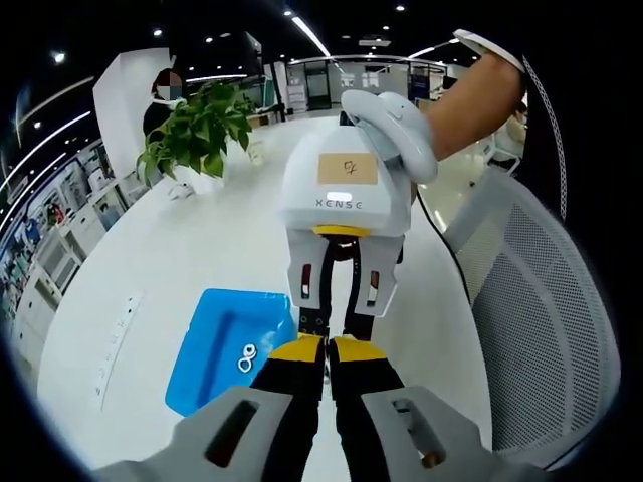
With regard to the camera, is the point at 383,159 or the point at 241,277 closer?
the point at 383,159

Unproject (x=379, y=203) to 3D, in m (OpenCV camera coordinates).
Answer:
(0.023, -0.017, 0.088)

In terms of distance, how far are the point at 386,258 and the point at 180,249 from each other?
17.49 inches

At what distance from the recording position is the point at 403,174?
0.105 m

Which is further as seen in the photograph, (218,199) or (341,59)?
(341,59)

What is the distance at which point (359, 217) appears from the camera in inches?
3.60

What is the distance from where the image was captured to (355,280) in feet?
0.515

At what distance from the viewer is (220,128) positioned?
0.457 m

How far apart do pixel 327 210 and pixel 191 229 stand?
0.489 meters

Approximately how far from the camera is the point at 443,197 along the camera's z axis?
1.839 meters

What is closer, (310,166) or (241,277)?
(310,166)

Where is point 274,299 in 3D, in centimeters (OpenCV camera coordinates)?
(-5.8, 6.6, 23.2)

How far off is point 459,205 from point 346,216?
208.3cm

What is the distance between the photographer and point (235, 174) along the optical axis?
0.684 meters

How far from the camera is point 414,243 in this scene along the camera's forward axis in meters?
0.344

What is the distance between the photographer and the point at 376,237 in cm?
14.4

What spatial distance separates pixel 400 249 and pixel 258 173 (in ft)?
2.057

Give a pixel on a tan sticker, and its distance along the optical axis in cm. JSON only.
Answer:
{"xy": [347, 169], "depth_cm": 9.1}
